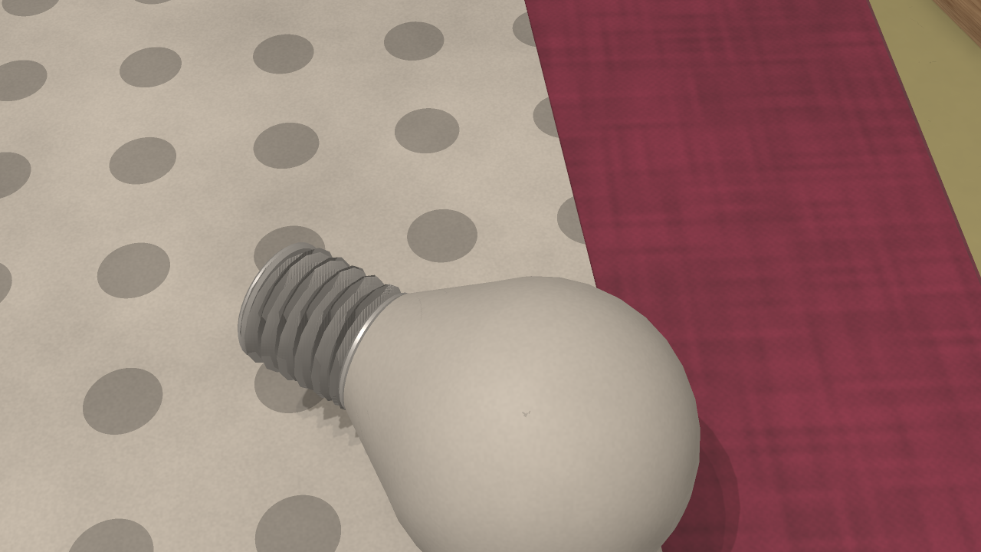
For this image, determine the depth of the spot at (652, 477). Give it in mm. 177 millimeters
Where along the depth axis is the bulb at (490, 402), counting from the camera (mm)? 173 millimeters
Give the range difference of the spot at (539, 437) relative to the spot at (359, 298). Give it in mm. -37 millimeters
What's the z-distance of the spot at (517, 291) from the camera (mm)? 188 millimeters
